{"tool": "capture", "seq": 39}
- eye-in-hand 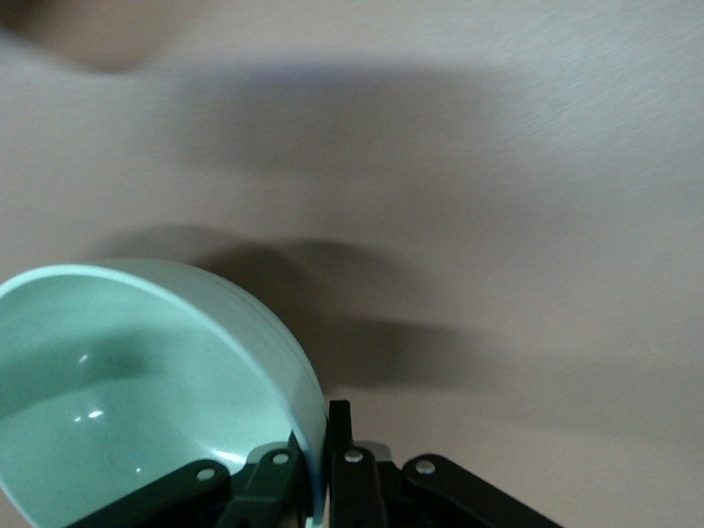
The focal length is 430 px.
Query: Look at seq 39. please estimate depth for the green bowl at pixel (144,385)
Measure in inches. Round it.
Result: 7 in
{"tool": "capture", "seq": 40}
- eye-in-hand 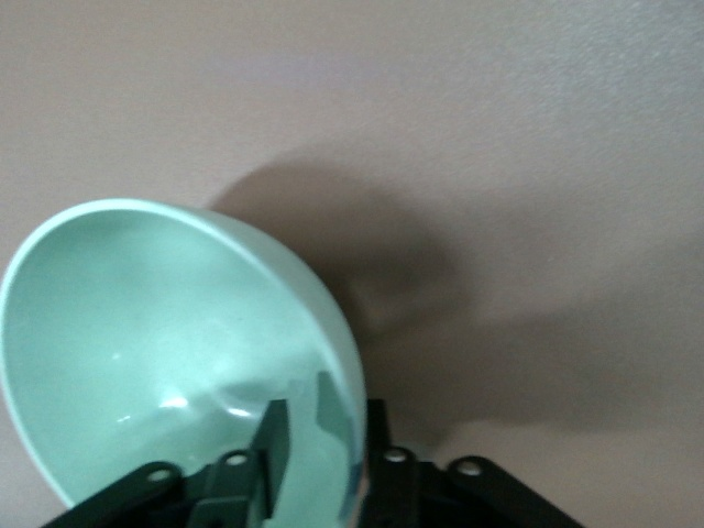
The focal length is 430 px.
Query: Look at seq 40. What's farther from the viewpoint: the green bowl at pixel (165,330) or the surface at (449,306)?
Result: the green bowl at pixel (165,330)
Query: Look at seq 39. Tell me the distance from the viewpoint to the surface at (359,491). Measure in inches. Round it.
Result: 4 in
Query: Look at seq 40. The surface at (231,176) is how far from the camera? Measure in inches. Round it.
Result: 7 in
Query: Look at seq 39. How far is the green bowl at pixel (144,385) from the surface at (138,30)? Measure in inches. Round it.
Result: 5 in
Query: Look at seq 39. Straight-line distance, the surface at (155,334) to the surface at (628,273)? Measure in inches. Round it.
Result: 7 in
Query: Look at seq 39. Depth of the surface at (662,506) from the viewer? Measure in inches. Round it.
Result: 7 in
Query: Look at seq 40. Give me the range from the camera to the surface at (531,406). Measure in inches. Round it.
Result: 6 in
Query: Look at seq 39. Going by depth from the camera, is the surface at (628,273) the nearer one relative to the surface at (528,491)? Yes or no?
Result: yes
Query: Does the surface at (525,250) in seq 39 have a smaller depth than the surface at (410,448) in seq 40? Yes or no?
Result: yes
